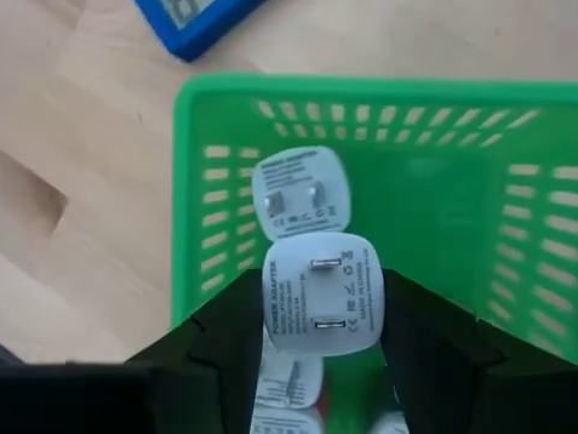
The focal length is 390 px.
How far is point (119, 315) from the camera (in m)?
0.186
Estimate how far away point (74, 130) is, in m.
0.175
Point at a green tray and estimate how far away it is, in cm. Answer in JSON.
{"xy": [498, 167], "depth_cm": 14.3}
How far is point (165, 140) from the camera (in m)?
0.168
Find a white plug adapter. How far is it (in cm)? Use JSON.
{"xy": [322, 277], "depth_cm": 9.2}
